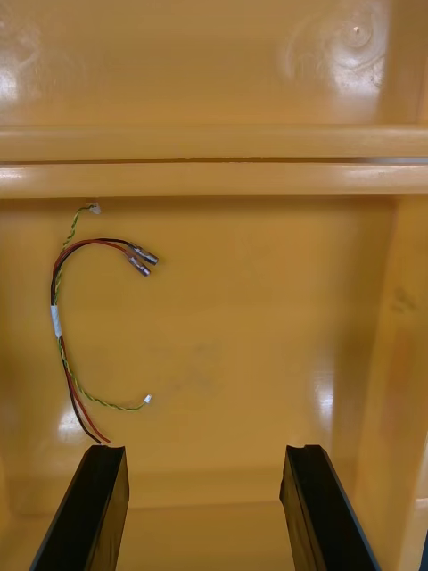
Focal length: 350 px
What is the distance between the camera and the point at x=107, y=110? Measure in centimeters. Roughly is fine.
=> 21 centimeters
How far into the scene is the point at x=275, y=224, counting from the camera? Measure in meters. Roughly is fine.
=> 0.24 meters
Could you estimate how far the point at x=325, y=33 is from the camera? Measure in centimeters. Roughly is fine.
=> 21 centimeters
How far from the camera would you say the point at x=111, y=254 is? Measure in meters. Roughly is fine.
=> 0.24 meters
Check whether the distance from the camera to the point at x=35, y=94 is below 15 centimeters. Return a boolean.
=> False
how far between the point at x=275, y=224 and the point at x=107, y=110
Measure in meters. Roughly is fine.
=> 0.13 meters
